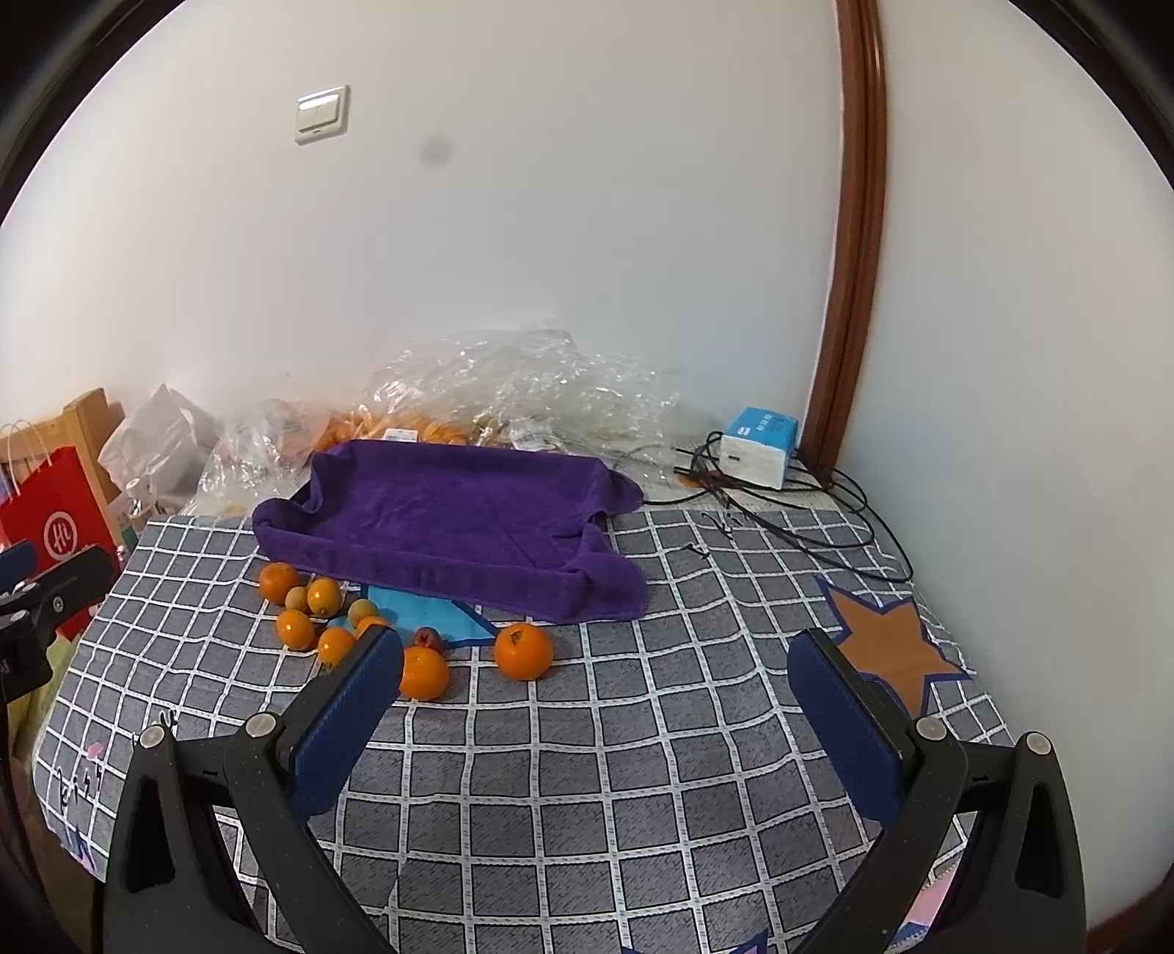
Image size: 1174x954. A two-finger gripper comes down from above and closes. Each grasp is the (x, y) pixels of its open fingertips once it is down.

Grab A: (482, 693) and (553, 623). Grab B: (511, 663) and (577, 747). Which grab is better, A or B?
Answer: A

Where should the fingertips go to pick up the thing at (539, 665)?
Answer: [[499, 622], [553, 697]]

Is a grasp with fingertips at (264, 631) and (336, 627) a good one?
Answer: Yes

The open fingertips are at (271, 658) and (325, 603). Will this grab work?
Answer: No

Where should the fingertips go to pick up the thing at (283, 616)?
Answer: [[274, 647], [323, 624]]

